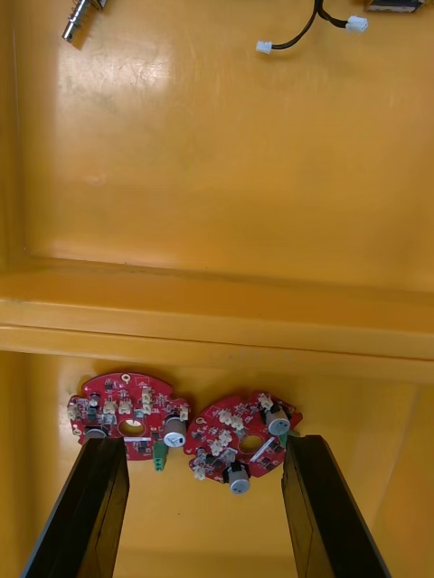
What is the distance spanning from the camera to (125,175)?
0.735 ft

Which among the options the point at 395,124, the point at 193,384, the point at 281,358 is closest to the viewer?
the point at 281,358

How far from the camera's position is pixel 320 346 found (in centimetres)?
19.1

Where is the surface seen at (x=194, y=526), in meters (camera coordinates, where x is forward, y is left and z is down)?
(0.312, 0.012, 0.219)

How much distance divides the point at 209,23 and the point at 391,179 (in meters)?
0.145

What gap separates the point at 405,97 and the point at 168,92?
0.143 meters

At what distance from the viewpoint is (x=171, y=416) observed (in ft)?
0.857

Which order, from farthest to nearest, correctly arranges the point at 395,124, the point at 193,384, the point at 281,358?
the point at 193,384 → the point at 395,124 → the point at 281,358

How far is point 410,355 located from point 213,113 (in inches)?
7.07

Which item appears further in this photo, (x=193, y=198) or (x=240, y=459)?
(x=240, y=459)

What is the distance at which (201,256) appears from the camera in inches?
9.46

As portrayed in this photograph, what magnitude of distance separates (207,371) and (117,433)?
0.087 metres

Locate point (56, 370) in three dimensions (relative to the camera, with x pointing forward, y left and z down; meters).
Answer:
(0.264, 0.113, 0.068)

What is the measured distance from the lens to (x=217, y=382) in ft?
0.874

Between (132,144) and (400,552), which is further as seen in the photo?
(400,552)

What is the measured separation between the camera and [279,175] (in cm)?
22.6

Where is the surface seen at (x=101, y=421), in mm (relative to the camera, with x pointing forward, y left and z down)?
(264, 80, 106)

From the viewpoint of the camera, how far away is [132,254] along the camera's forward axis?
0.239 meters

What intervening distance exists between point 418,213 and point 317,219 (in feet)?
0.221

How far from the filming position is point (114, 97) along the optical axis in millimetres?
210

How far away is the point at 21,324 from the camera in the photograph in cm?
18.3

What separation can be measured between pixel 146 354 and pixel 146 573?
271mm
